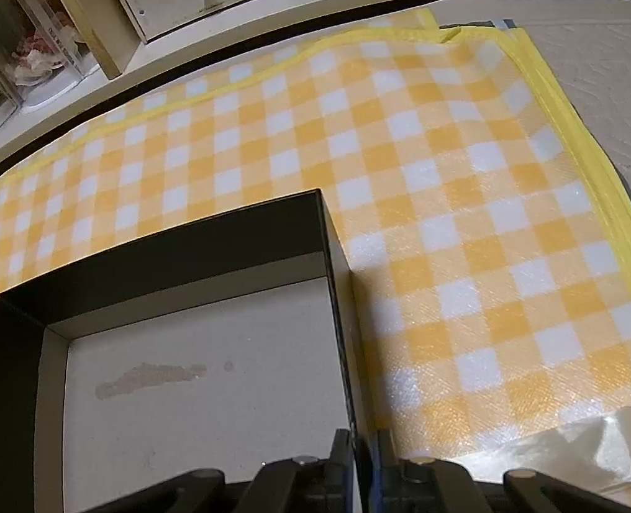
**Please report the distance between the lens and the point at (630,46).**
The point at (630,46) sits about 0.313 m away.

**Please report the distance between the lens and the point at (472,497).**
The point at (472,497) sits about 0.071 m away.

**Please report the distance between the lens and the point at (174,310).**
The point at (174,310) sits about 0.254 m away.

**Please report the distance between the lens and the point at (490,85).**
The point at (490,85) sits about 0.271 m away.

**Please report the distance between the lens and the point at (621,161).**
The point at (621,161) sits about 0.256 m away.

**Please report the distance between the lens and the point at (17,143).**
The point at (17,143) sits about 0.466 m away.

